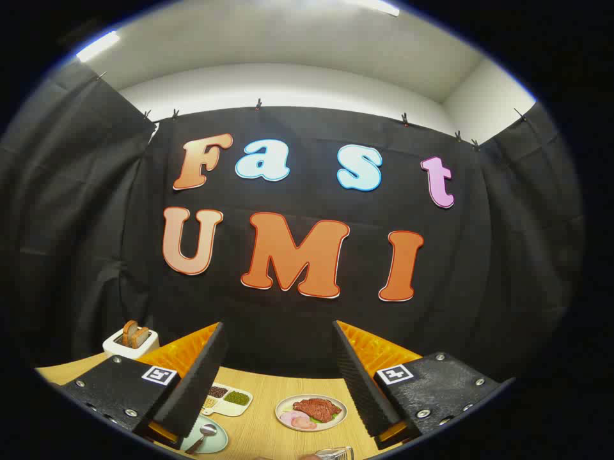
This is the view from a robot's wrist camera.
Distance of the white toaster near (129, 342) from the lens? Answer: I'd estimate 325 mm.
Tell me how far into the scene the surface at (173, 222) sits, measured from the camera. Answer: That's 814 mm.
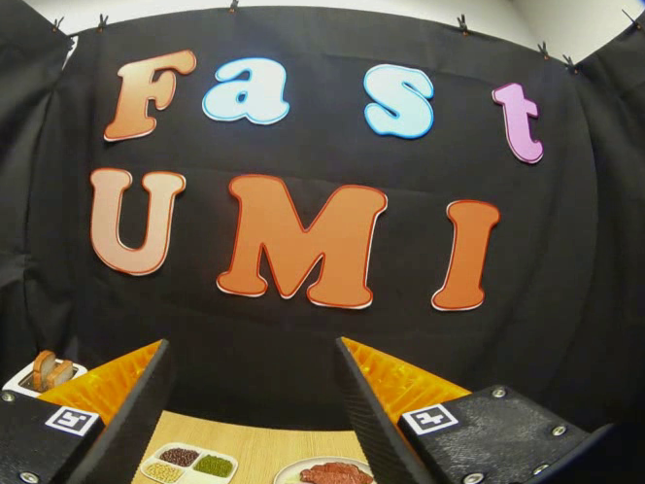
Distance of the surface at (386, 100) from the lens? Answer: I'd estimate 733 mm.
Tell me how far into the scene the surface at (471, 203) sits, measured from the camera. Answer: That's 727 mm.
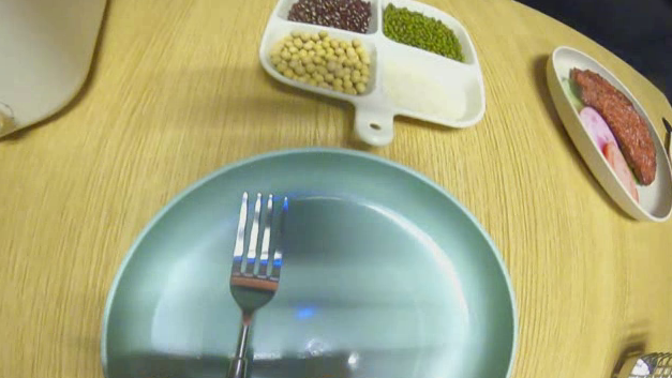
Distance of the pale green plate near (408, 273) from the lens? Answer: I'd estimate 184 mm.
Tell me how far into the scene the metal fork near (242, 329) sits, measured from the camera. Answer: That's 157 mm.
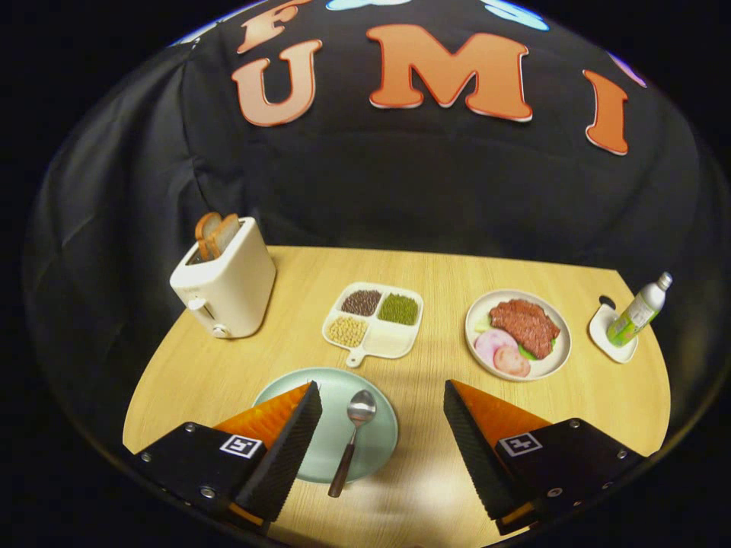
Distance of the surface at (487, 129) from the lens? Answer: I'd estimate 403 mm.
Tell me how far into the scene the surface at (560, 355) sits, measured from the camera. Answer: That's 300 mm.
